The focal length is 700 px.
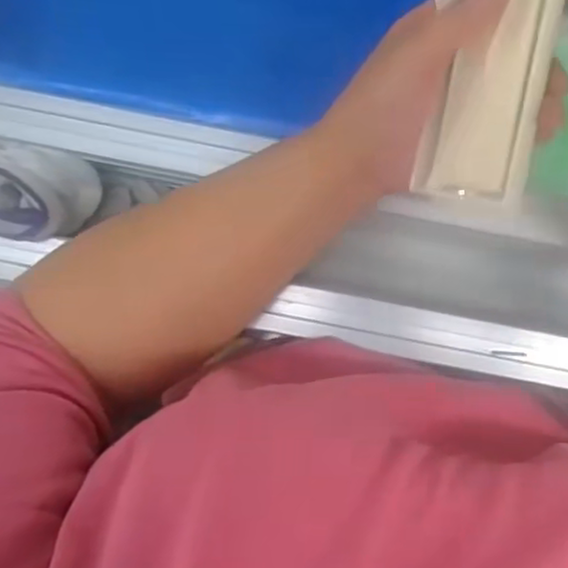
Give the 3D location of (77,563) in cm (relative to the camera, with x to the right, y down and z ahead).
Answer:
(-5.9, 8.1, 21.6)

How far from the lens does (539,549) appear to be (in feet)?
0.787

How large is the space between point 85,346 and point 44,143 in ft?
0.478

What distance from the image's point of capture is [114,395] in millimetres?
343

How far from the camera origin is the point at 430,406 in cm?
31.9

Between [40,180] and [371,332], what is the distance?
0.670 ft

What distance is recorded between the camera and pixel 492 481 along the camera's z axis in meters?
0.267

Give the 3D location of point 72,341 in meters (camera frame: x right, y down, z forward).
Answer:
(-0.089, 0.024, 0.310)

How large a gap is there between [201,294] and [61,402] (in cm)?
8.2

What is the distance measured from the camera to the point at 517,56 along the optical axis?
0.963ft

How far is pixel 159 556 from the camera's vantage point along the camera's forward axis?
0.213 metres

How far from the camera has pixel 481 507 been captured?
0.831 ft

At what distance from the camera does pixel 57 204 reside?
0.396m

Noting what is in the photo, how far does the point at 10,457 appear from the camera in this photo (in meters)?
0.247

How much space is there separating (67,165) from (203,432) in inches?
8.36

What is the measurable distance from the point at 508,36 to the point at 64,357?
0.238 m

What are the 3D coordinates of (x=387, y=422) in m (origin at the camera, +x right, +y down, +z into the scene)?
(0.044, 0.057, 0.290)

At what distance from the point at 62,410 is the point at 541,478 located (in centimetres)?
19.0
